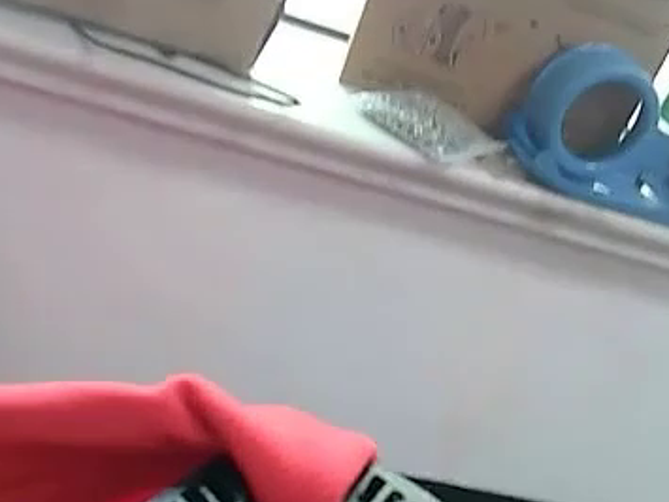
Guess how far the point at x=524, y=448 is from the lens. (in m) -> Maybe 0.651 m.
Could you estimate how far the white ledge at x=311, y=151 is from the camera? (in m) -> Around 0.522 m.
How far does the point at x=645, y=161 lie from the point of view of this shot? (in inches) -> That's 24.0 in.
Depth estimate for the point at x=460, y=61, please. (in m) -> Around 0.616 m.
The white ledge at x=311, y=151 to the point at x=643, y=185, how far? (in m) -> Looks like 0.245 m.
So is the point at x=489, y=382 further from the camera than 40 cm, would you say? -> Yes
